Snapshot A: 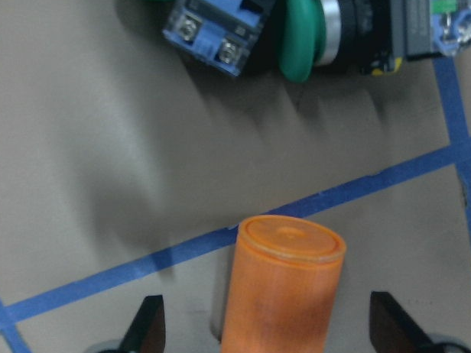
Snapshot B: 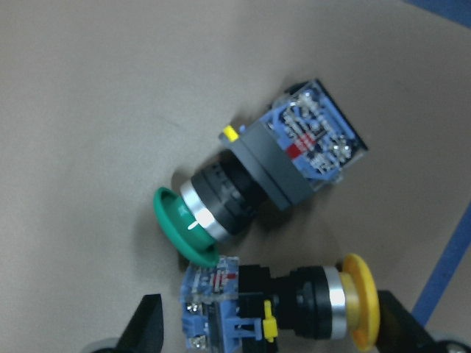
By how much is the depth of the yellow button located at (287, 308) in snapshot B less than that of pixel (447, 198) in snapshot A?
4.9 cm
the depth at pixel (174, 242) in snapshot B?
around 12.7 cm
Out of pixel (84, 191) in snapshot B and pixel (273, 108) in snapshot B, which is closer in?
pixel (273, 108) in snapshot B
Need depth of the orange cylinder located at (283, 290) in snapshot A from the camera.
around 13.7 cm
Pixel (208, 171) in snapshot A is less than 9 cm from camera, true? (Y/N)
N
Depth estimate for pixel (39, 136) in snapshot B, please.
around 15.6 cm
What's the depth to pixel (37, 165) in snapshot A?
around 16.0 cm
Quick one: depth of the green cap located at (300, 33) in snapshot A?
around 12.7 cm
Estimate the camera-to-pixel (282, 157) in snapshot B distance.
around 12.4 cm
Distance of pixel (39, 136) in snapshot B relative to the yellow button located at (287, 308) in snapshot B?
around 13.2 cm
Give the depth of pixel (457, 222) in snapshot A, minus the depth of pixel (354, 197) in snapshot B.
2.7 cm
